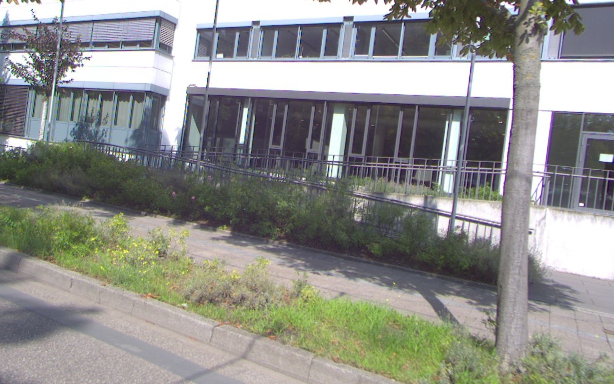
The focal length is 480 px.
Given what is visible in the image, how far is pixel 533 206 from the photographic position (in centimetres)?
432

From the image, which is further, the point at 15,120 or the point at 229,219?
the point at 15,120

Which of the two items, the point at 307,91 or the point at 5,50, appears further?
the point at 5,50

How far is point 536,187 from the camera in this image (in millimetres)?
4343

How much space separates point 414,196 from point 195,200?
18.0 feet

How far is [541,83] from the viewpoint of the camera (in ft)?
14.2

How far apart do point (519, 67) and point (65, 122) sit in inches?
882

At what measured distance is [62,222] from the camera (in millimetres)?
6408

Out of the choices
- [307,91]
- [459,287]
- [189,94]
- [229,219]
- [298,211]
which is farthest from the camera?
[189,94]

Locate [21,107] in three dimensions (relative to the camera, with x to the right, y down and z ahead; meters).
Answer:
(-14.84, -4.22, 23.60)

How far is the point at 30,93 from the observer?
2336 centimetres

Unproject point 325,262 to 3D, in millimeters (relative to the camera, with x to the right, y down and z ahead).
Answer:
(293, 1174, 8458)

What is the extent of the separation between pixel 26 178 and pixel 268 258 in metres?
9.41

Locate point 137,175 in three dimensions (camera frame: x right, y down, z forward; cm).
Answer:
(-463, -44, 1277)

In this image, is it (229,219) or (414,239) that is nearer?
(414,239)

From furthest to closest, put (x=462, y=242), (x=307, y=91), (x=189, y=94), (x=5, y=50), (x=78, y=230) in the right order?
(x=5, y=50) → (x=189, y=94) → (x=307, y=91) → (x=462, y=242) → (x=78, y=230)

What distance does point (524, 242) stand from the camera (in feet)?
14.2

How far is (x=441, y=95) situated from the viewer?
1636cm

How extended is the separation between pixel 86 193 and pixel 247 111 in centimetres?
887

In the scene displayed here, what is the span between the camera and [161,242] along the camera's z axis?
689cm

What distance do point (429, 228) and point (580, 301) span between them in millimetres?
2531

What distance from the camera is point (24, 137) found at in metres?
23.2

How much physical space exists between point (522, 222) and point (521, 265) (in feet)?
1.12
